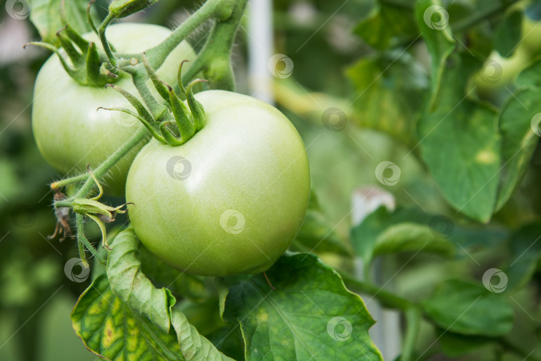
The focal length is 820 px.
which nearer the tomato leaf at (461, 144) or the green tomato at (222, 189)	The green tomato
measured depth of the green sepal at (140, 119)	11.4 inches
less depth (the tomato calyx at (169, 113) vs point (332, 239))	The tomato calyx at (169, 113)
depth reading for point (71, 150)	13.3 inches
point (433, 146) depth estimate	16.1 inches
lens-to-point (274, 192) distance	11.8 inches
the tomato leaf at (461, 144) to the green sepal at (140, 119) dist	7.6 inches
